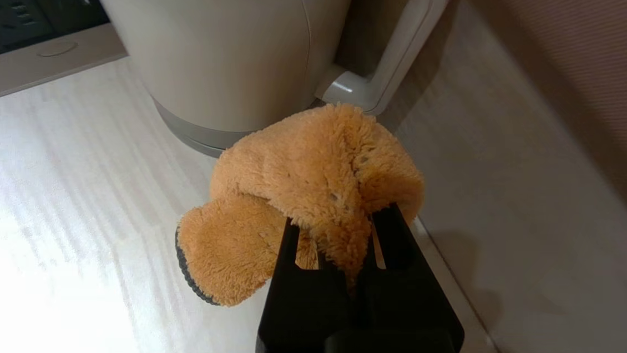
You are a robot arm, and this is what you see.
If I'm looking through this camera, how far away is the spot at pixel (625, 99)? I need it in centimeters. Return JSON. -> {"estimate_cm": 13.7}
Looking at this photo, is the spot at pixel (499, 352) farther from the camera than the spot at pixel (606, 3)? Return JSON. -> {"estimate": true}
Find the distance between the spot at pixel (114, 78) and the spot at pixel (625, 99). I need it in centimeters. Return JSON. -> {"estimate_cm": 33.1}
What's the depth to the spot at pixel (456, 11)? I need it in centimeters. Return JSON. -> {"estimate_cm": 16.3}
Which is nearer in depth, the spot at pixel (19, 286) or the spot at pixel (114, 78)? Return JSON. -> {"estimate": "spot at pixel (19, 286)"}
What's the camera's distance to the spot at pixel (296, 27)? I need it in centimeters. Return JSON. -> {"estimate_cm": 17.4}
